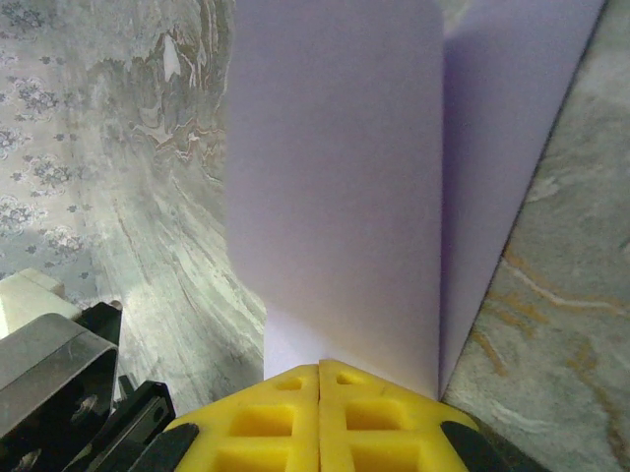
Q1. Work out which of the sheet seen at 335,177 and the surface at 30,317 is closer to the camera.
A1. The sheet seen at 335,177

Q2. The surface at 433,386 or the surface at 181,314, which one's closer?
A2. The surface at 433,386

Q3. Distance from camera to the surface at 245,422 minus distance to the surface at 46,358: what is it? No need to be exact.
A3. -0.03 meters

